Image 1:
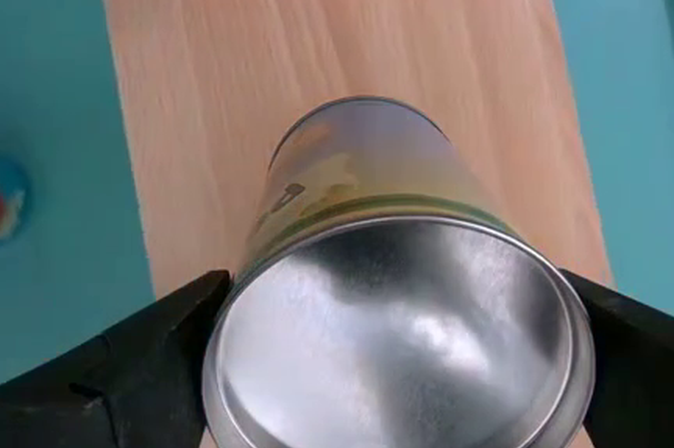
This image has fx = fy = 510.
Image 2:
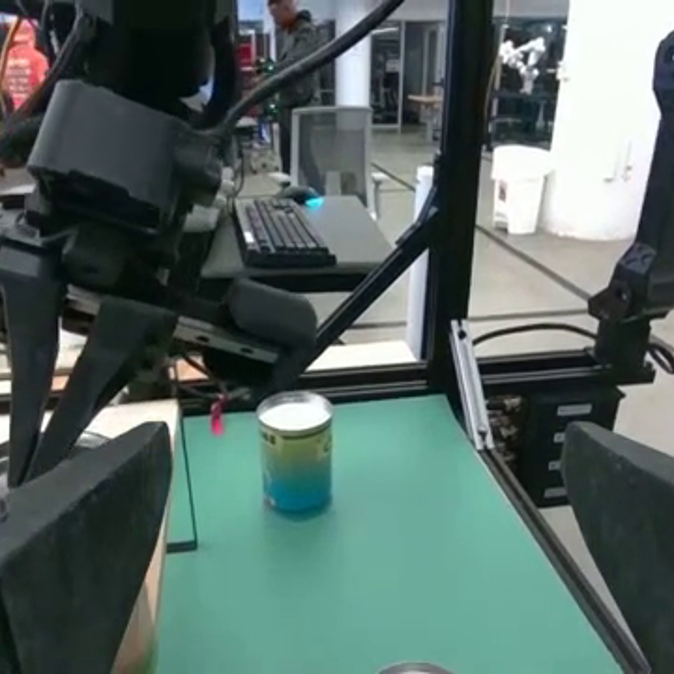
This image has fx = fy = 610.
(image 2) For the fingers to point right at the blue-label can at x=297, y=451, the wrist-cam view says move down.
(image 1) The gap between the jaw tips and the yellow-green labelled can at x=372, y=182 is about 3 cm.
